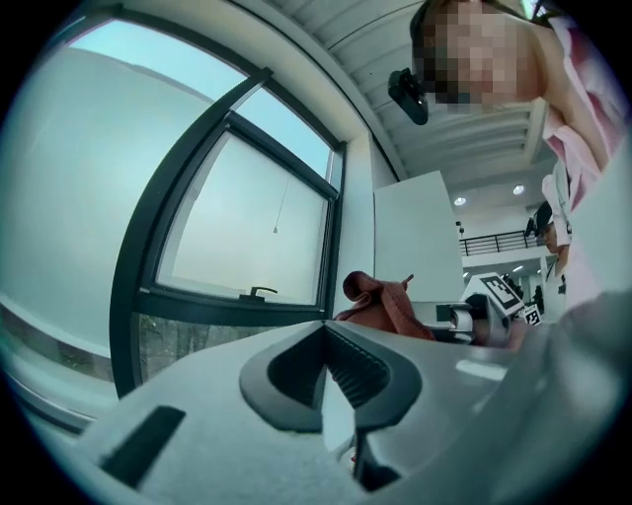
Q: What's the depth to pixel (421, 170), in cm?
A: 185.0 cm
Q: delta depth pixel (438, 152) vs pixel (434, 182), in cm?
A: 78.2 cm
Q: Camera distance of pixel (382, 211), in cm?
A: 87.4 cm
Q: Pixel (275, 353) vs pixel (276, 275), which is nearer the lens?
A: pixel (275, 353)
Q: Is distance camera to pixel (339, 163) smaller than 80 cm?
A: nope
